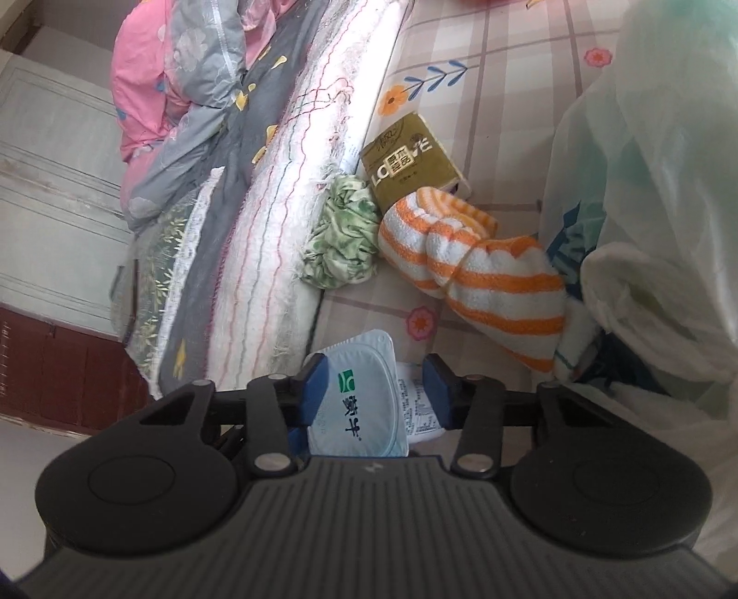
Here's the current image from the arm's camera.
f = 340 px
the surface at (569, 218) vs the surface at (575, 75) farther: The surface at (575, 75)
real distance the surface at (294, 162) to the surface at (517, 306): 201 mm
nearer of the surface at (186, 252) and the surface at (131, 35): The surface at (186, 252)
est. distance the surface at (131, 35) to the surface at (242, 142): 805 mm
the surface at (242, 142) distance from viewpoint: 374 mm
